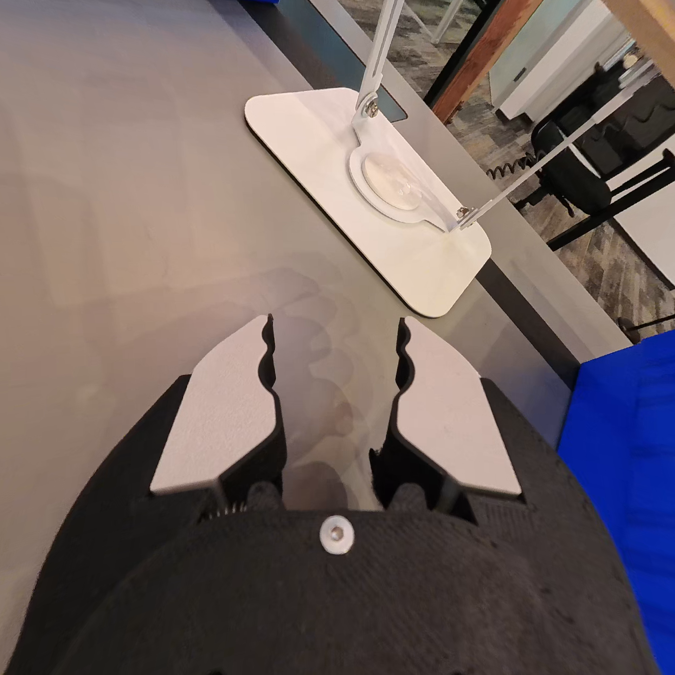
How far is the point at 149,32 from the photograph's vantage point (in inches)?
8.04

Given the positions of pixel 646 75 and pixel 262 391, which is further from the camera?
pixel 646 75

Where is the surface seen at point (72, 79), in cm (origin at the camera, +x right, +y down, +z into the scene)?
(-15.3, -14.9, 16.4)

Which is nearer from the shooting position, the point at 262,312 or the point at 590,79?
the point at 262,312

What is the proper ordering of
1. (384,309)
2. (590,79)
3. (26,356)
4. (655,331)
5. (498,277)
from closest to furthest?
(26,356)
(384,309)
(498,277)
(590,79)
(655,331)

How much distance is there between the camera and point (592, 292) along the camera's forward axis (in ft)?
7.75

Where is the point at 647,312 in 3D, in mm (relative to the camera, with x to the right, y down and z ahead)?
(3033, -243, 2772)

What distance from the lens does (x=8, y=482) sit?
0.10 m

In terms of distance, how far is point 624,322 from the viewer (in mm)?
2366

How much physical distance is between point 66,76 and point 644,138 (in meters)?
2.34

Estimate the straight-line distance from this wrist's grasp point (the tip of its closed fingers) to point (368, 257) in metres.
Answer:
0.09

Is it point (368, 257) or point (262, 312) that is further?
point (368, 257)

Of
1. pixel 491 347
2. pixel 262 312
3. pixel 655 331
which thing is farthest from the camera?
pixel 655 331

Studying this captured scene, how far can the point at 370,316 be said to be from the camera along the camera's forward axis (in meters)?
0.20

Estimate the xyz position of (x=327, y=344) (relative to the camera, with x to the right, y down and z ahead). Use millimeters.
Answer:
(-6, 4, 173)

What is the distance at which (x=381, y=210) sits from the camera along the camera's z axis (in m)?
0.23

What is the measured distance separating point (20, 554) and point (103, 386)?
5.7 centimetres

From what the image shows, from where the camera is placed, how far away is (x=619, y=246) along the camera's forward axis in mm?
3188

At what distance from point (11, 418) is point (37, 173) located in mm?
117

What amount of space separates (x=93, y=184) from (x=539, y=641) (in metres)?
0.22

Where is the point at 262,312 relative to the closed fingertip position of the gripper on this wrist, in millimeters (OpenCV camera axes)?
(-43, -6, 18)

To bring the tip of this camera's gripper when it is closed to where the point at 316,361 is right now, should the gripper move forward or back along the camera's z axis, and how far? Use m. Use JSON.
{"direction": "forward", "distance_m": 0.021}

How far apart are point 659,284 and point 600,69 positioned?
10.878 ft

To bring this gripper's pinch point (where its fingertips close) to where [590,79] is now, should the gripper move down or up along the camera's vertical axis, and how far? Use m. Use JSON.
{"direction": "up", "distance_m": 1.189}

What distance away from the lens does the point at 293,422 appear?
5.76 inches

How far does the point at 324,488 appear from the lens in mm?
141

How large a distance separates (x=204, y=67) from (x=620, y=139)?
7.271ft
